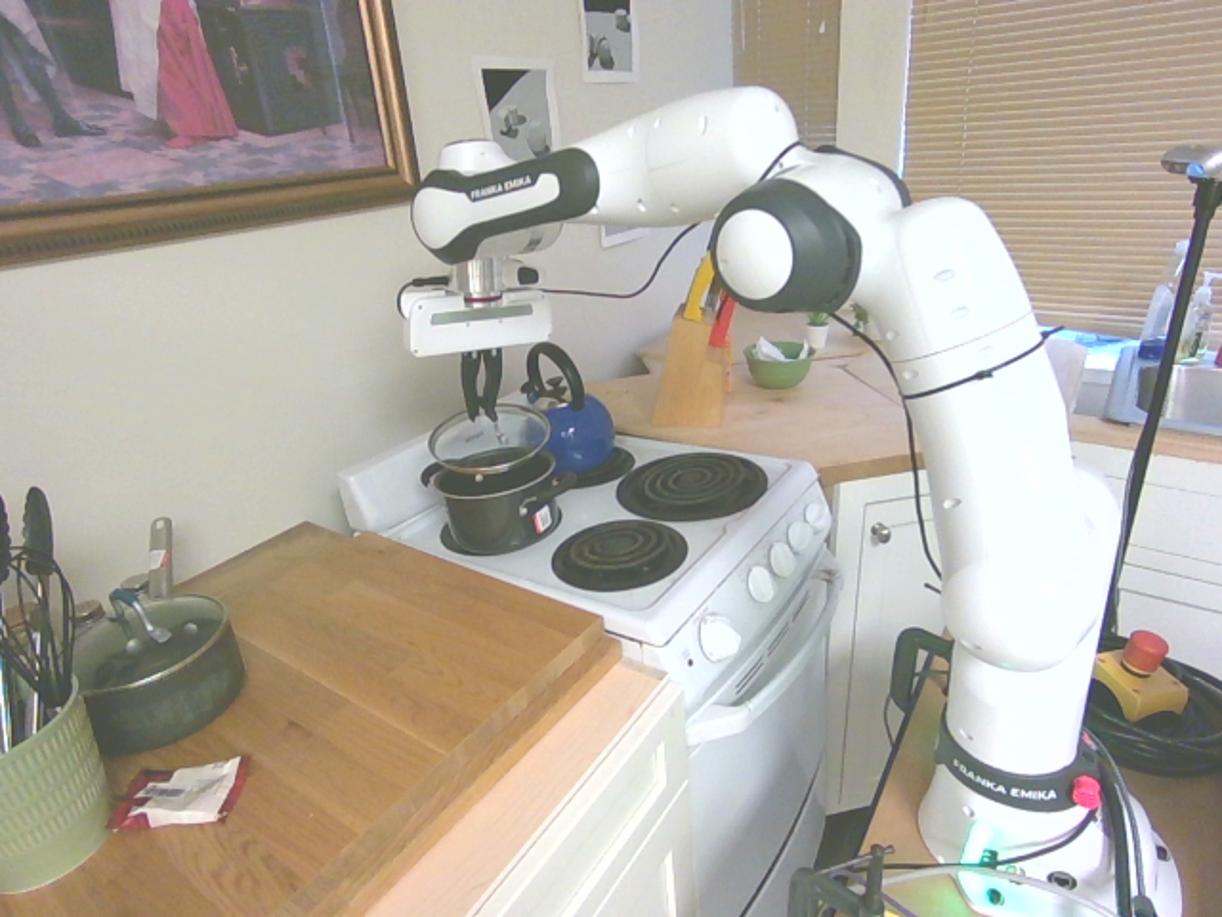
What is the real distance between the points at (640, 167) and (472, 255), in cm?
23.1
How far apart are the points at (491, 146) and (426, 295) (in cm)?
19.4
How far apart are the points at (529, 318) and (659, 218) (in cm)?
33.9
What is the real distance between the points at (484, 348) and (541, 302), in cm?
9.8
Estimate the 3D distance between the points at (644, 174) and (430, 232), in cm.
25.4
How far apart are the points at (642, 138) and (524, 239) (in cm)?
22.4
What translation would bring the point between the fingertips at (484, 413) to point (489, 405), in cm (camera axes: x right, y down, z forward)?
1.0, -1.0, -1.1
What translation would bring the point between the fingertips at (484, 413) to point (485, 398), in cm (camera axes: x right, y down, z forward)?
0.5, -2.0, -1.1
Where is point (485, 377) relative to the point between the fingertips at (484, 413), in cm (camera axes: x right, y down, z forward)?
0.7, -4.7, -2.7
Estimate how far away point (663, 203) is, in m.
0.70
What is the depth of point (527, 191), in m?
0.74
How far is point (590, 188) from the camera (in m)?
0.71
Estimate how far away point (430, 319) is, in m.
0.96
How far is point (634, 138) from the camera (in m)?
0.69
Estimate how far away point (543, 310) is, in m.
1.03
